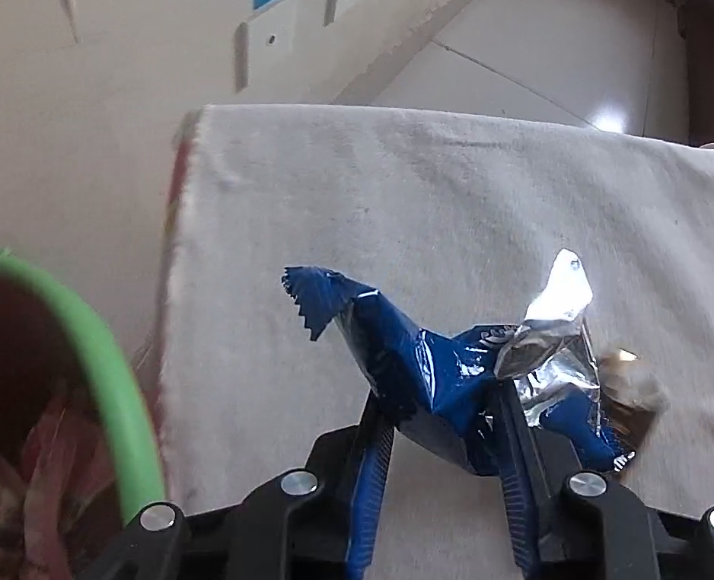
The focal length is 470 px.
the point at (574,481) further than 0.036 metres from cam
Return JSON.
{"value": true}
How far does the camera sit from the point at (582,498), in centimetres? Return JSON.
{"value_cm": 6.4}
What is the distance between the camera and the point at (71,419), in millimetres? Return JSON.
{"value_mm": 251}
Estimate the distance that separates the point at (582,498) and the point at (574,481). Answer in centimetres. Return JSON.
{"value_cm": 0.4}
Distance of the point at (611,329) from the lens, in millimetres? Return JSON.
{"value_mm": 244}
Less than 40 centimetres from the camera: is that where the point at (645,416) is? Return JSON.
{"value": true}
